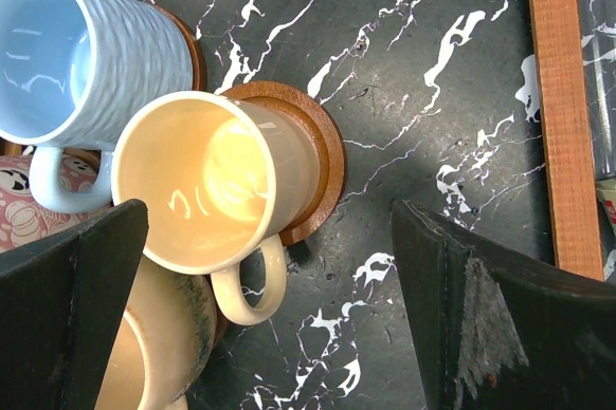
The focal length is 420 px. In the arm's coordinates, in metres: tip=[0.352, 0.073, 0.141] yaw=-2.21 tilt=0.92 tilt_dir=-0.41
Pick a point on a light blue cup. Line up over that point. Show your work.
Light blue cup: pixel (65, 56)
Spot straight below the gripper: (326, 187)
Offset right in the picture ~ -0.164 m
Offset up in the picture ~ 0.085 m
Picture right, in the arm's axes = (cos(yaw), sin(yaw)) = (cos(-2.21), sin(-2.21)) = (-0.597, -0.803)
Picture up, in the arm's axes = (-sin(yaw), cos(yaw)) = (0.803, -0.597)
Move = offset right * picture right + offset up * picture up = -0.164 * (-0.597, -0.803) + 0.085 * (0.803, -0.597) = (0.166, 0.081) m
Target = tip + move = (0.352, 0.073) + (0.166, 0.081) = (0.518, 0.154) m
Length of the move = sqrt(0.166**2 + 0.081**2) = 0.185 m
Lined up already (within 0.02 m)? 0.185 >= 0.02, so no
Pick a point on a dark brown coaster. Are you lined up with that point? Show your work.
Dark brown coaster: pixel (286, 98)
Spot straight below the gripper: (326, 187)
Offset right in the picture ~ -0.025 m
Offset up in the picture ~ 0.057 m
Picture right, in the arm's axes = (cos(yaw), sin(yaw)) = (cos(-2.21), sin(-2.21)) = (-0.597, -0.803)
Picture up, in the arm's axes = (-sin(yaw), cos(yaw)) = (0.803, -0.597)
Move = offset right * picture right + offset up * picture up = -0.025 * (-0.597, -0.803) + 0.057 * (0.803, -0.597) = (0.061, -0.014) m
Target = tip + move = (0.352, 0.073) + (0.061, -0.014) = (0.413, 0.059) m
Length of the move = sqrt(0.061**2 + (-0.014)**2) = 0.063 m
Lined up (within 0.02 m)? 0.063 >= 0.02, so no
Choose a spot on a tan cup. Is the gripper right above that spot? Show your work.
Tan cup: pixel (222, 169)
Spot straight below the gripper: (326, 187)
Offset right in the picture ~ -0.048 m
Offset up in the picture ~ 0.012 m
Picture right, in the arm's axes = (cos(yaw), sin(yaw)) = (cos(-2.21), sin(-2.21)) = (-0.597, -0.803)
Picture up, in the arm's axes = (-sin(yaw), cos(yaw)) = (0.803, -0.597)
Move = offset right * picture right + offset up * picture up = -0.048 * (-0.597, -0.803) + 0.012 * (0.803, -0.597) = (0.038, 0.031) m
Target = tip + move = (0.352, 0.073) + (0.038, 0.031) = (0.390, 0.104) m
Length of the move = sqrt(0.038**2 + 0.031**2) = 0.049 m
Lined up (within 0.02 m)? 0.049 >= 0.02, so no
